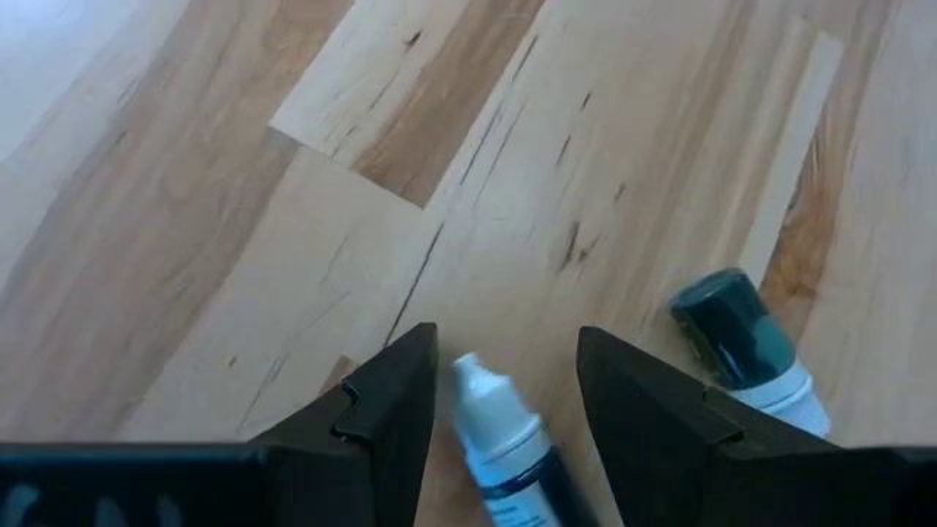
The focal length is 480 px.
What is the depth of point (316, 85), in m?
0.119
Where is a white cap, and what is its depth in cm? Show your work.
Position in the image: (495, 422)
Edges: (454, 362), (511, 448)
Apparent span = √((511 - 454)² + (448 - 362)²) = 103 px
Real span ≈ 2.3 cm
Distance = focal length · real span / apparent span = 480 · 2.3 / 103 = 10.7 cm
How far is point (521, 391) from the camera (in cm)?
11.2
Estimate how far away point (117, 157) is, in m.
0.109
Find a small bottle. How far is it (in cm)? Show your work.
Position in the image: (532, 495)
Edges: (472, 472), (545, 431)
Apparent span = √((545 - 472)² + (472 - 431)²) = 84 px
Real span ≈ 1.8 cm
Distance = focal length · real span / apparent span = 480 · 1.8 / 84 = 10.3 cm
